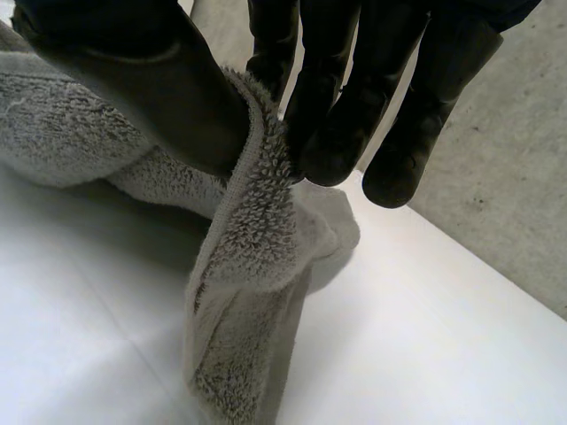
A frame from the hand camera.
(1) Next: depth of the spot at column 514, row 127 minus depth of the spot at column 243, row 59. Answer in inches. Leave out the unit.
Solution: -10.8
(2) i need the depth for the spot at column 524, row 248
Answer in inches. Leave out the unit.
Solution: 21.1
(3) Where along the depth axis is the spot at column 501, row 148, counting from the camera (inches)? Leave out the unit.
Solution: 20.9
